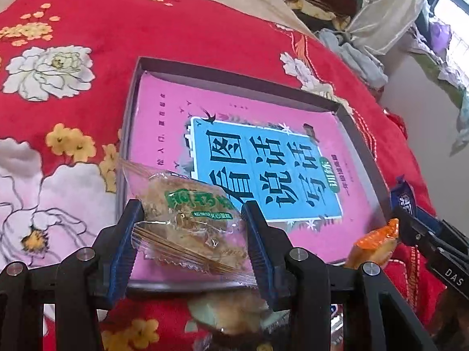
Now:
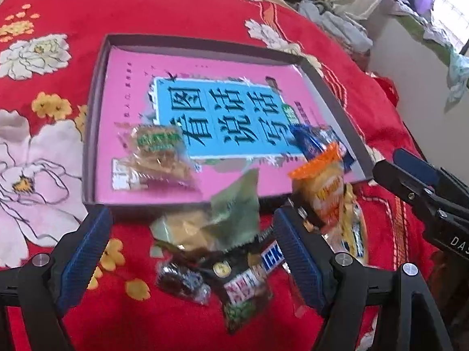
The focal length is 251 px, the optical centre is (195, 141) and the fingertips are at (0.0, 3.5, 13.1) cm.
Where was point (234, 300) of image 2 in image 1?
out of view
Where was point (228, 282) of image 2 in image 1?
out of view
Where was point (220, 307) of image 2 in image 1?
out of view
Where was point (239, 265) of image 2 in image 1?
[279, 343]
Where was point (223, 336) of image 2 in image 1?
out of view
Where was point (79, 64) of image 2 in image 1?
[104, 88]
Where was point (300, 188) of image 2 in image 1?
[357, 257]
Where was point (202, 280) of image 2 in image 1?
out of view
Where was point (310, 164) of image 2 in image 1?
[370, 237]
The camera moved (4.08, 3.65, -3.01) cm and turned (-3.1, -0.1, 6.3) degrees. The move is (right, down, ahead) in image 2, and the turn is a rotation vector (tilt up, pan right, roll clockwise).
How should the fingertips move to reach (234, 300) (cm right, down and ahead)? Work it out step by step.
Same point in image 1: out of view, so can't triangulate
Estimated depth ~ 14.4 cm
Right of the camera ~ 2.7 cm
Down from the camera ~ 10.8 cm
Offset = (right, down, depth) - fingertips = (2.7, 10.8, 14.4) - (0.0, 3.5, 13.1) = (2.7, 7.3, 1.3) cm
Between the fingers? no
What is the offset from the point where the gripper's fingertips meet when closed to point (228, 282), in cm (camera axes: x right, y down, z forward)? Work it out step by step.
Same point in image 1: out of view, so can't triangulate
Estimated depth ~ 14.6 cm
Right of the camera ~ 2.2 cm
Down from the camera ~ 9.3 cm
Offset = (right, down, depth) - fingertips = (2.2, 9.3, 14.6) - (0.0, 3.5, 13.1) = (2.2, 5.8, 1.5) cm
Between the fingers? no
